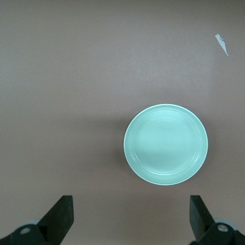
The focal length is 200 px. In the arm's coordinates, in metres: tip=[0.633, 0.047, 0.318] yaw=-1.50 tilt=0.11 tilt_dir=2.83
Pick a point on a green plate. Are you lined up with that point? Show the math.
Green plate: pixel (166, 144)
Going straight down, the gripper lands at: (145, 125)
Error right in the image ≈ 0.049 m
Error up in the image ≈ -0.049 m
Image right, in the arm's axes = (cos(yaw), sin(yaw)) = (cos(-1.50), sin(-1.50)) = (0.071, -0.997)
Image up, in the arm's axes = (-sin(yaw), cos(yaw)) = (0.997, 0.071)
Move = error right · image right + error up · image up = 0.049 · (0.071, -0.997) + (-0.049) · (0.997, 0.071) = (-0.045, -0.052) m
Target = tip + move = (0.633, 0.047) + (-0.045, -0.052) = (0.588, -0.005) m
Length of the move = √((-0.045)² + (-0.052)²) = 0.069 m
Lined up (within 0.02 m)? 0.069 ≥ 0.02, so no
